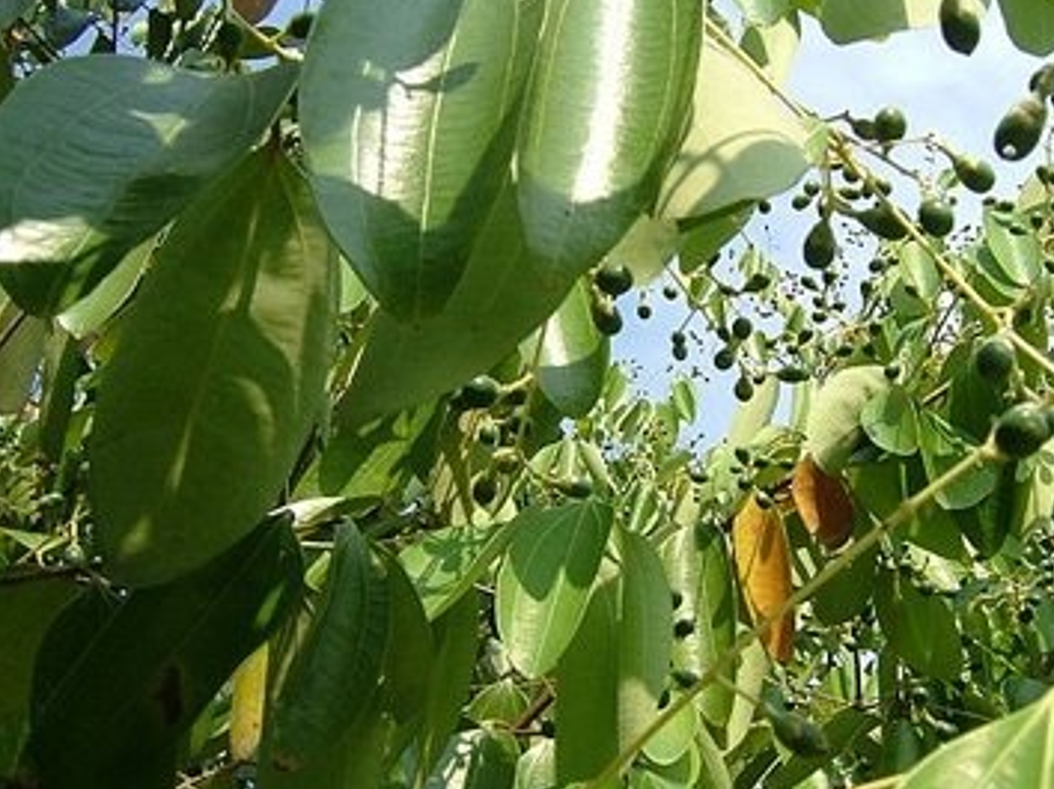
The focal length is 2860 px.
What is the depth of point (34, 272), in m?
0.737
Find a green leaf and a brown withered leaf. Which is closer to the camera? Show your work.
Green leaf: pixel (212, 376), depth ≈ 80.7 cm
Brown withered leaf: pixel (766, 573), depth ≈ 127.4 cm
Comparison: 80.7 < 127.4
Closer: green leaf
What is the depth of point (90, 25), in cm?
148.1
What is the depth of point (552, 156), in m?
0.725
